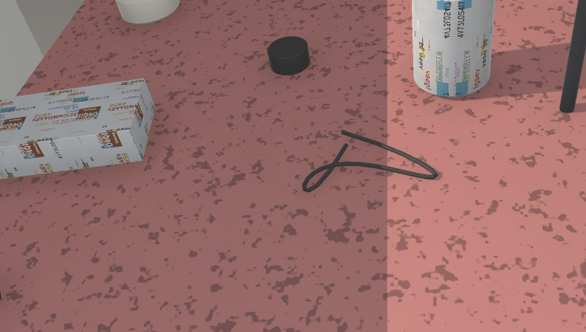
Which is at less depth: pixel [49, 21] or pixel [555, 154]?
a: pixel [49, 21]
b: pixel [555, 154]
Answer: b
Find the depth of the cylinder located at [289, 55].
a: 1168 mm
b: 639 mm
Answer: b
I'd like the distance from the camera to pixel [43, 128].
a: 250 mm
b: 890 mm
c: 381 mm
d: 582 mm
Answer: d
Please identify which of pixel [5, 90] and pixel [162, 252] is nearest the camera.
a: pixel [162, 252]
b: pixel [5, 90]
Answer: a
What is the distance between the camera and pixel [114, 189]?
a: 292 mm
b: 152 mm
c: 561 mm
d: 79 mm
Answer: c
